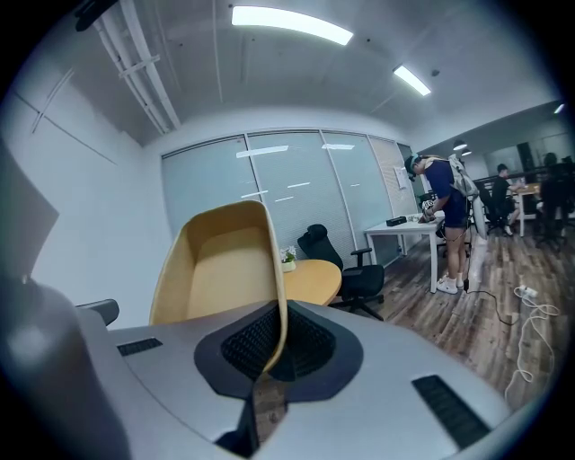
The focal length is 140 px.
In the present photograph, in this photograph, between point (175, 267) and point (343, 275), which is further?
point (343, 275)

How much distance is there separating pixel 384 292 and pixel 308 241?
3.890ft

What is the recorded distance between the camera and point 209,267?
0.15 m

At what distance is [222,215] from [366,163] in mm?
2489

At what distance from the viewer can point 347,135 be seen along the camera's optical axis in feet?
5.99

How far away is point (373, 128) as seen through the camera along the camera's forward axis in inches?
80.32

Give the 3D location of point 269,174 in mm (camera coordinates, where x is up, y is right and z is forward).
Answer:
(675, -203, 1483)

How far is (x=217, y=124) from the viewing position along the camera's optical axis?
51.55 inches

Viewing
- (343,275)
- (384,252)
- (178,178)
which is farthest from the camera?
(384,252)

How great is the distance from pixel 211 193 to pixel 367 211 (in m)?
2.11

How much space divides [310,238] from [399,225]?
1.14 metres

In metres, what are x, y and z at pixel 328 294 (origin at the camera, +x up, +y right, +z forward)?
(-0.292, 0.199, 0.604)

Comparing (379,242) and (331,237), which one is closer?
(331,237)

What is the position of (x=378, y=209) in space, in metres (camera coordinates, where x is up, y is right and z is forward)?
(0.381, 1.485, 1.937)

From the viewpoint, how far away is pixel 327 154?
1.70 metres

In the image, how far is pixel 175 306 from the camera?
11.3 centimetres

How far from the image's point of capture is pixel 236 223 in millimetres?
160

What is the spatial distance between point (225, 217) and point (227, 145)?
5.532ft

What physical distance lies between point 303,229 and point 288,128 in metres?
1.34

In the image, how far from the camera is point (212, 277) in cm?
14.2

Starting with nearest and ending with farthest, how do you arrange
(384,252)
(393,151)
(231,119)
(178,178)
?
1. (178,178)
2. (231,119)
3. (384,252)
4. (393,151)

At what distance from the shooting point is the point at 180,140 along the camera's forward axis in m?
1.18

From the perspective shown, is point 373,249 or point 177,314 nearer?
point 177,314
